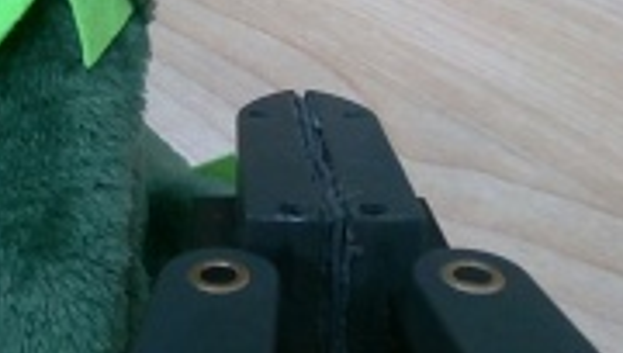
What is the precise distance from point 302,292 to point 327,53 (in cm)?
12.9

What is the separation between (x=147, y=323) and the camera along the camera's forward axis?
6.5 centimetres

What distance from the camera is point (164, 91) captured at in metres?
0.203

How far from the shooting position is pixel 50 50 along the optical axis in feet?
0.321

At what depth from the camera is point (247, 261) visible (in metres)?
0.075

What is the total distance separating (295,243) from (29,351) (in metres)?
0.033

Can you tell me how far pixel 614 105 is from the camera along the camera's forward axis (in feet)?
0.610

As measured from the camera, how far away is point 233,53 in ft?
0.681

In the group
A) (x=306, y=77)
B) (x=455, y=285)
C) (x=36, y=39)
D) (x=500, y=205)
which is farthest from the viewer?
(x=306, y=77)

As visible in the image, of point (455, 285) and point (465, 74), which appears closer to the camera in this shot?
point (455, 285)

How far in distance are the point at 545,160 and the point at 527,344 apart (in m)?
0.122

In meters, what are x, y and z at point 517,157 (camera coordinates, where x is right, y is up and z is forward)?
(0.048, 0.005, 0.182)

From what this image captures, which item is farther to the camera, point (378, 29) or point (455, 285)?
point (378, 29)

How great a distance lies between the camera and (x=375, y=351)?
85 mm

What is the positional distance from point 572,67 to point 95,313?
14.7 centimetres

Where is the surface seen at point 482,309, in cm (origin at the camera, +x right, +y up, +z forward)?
(1.5, -1.2, 7.0)

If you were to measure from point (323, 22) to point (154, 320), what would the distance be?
155 millimetres

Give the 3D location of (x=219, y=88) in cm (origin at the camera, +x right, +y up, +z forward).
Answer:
(-2.5, 2.4, 20.2)

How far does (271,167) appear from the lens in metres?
0.090

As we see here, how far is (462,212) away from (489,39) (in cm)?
5.1

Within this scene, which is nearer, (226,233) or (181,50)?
(226,233)

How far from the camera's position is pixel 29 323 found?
0.277 ft

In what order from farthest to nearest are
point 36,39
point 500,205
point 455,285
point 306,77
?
point 306,77 → point 500,205 → point 36,39 → point 455,285
